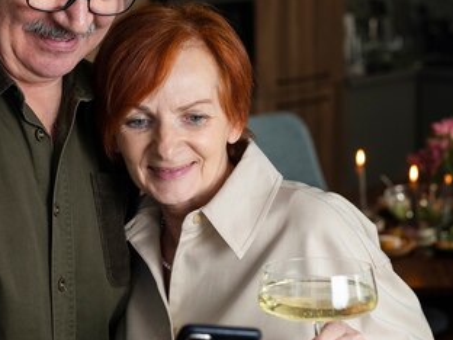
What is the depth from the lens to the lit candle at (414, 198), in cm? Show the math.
Opposite edges: (414, 163), (414, 224)
Real size across the view ≈ 16.1 cm
Size in pixels = 224 − 163 = 61 px
Focal length ≈ 1270 px
Distance = focal length × real size / size in pixels = 1270 × 16.1 / 61 = 335.2 cm
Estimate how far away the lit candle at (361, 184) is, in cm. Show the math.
Opposite edges: (360, 148), (361, 211)
Real size across the view ≈ 16.7 cm
Size in pixels = √((361 − 360)² + (211 − 148)²) = 63 px
Distance = focal length × real size / size in pixels = 1270 × 16.7 / 63 = 336.7 cm
